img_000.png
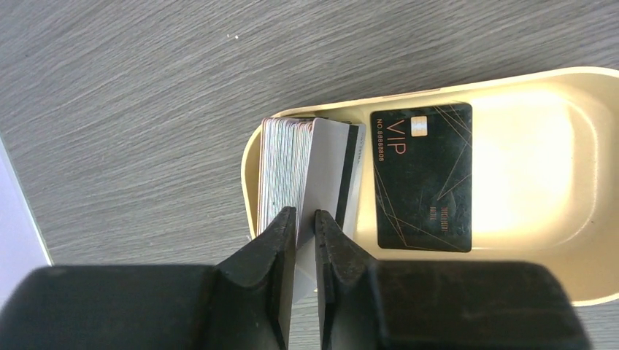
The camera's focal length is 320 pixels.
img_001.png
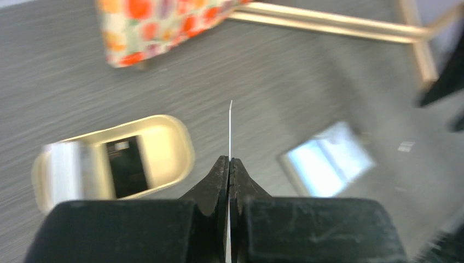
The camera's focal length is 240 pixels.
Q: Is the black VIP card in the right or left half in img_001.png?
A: left
